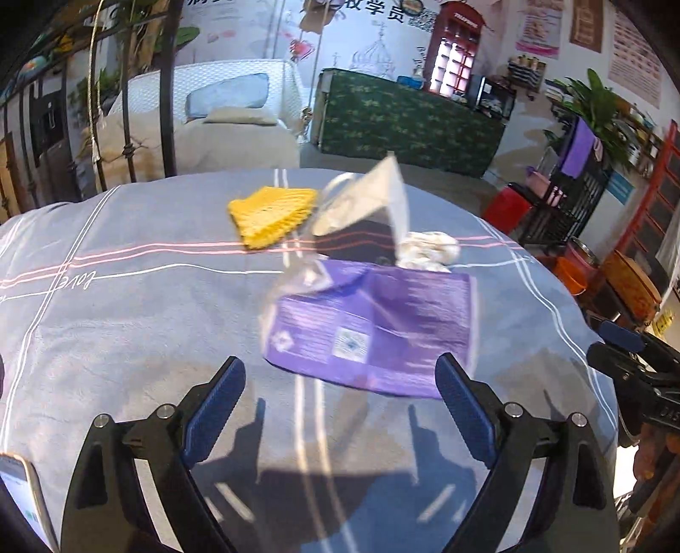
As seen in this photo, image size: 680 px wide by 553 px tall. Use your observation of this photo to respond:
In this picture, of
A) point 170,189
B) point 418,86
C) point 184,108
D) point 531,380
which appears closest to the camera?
point 531,380

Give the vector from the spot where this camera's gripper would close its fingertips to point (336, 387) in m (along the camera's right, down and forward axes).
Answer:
(-0.003, 0.033, 0.039)

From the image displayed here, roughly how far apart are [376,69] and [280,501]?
9.057 ft

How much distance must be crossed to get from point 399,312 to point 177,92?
177.6cm

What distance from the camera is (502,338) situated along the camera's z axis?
224mm

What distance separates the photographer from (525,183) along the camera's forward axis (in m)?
1.408

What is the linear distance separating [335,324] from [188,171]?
44.53 inches

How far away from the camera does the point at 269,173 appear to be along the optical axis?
382 millimetres

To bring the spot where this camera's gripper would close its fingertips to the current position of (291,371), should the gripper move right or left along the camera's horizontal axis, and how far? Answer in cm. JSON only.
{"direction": "left", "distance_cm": 3.5}

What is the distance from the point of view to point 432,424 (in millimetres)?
156

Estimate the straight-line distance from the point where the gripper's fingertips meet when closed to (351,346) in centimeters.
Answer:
5.0

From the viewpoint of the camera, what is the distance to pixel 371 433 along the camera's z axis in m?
0.149

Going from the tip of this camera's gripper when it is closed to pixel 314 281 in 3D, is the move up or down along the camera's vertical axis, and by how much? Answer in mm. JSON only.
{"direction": "up", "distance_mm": 39}

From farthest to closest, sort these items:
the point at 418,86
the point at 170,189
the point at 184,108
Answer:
the point at 418,86 → the point at 184,108 → the point at 170,189

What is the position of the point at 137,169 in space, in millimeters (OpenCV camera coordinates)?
(-939, -538, 836)

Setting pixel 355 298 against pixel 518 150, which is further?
pixel 518 150

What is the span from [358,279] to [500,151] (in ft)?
10.036

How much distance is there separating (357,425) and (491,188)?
291.5 cm

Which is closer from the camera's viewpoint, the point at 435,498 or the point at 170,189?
the point at 435,498

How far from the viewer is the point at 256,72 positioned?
1.129 metres

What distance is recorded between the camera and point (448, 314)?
0.188 metres

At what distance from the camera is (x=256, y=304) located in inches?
8.15

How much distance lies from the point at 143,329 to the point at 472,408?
22.5cm

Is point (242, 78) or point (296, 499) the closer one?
point (296, 499)

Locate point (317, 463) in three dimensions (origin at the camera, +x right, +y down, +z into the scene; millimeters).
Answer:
(-15, 105, 130)

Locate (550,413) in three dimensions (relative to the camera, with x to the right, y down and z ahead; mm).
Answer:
(189, 114, 160)

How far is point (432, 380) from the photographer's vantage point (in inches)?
6.87
